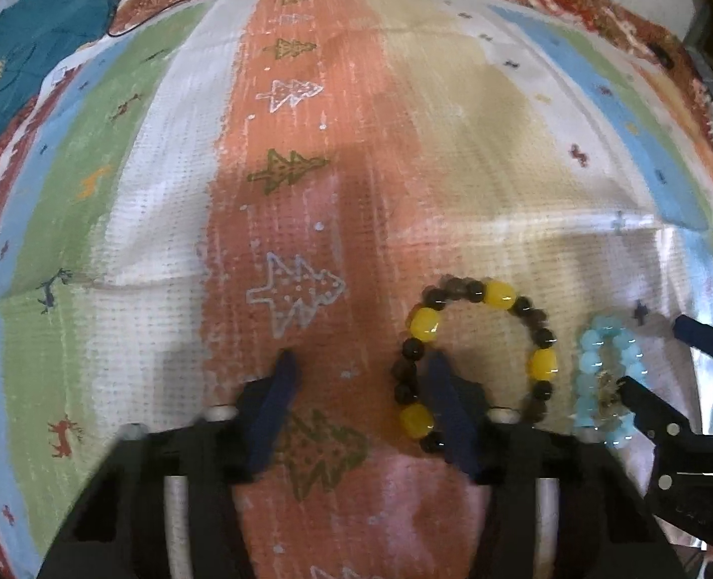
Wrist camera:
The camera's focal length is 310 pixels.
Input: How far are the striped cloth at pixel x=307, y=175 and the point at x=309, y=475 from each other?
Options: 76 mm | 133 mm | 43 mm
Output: 133 mm
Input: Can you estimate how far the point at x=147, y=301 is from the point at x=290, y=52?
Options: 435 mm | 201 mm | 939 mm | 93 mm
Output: 201 mm
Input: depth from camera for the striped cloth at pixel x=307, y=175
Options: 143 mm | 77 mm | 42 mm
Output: 143 mm
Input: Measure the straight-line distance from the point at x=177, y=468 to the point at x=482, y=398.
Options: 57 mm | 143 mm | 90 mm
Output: 90 mm
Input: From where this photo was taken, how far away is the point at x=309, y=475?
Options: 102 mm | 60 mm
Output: 102 mm
